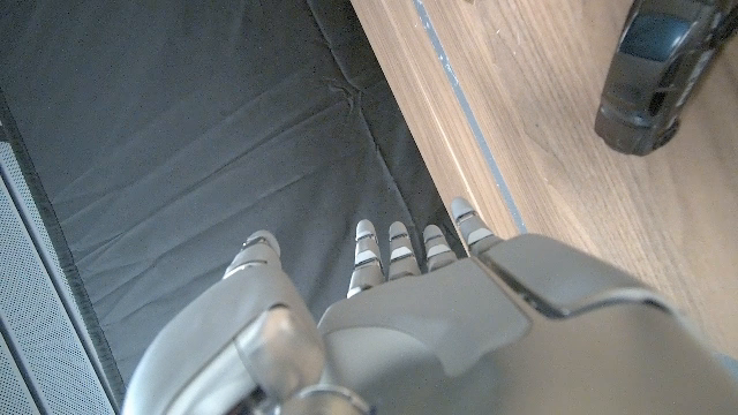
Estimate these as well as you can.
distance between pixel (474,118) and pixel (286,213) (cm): 43
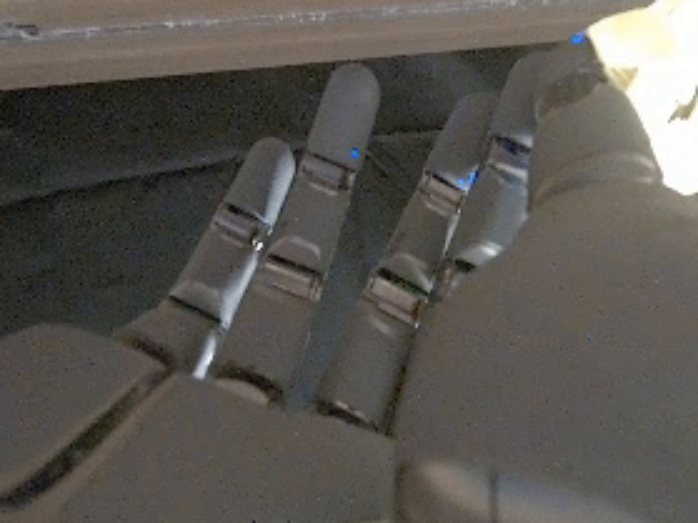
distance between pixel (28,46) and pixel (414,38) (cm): 26
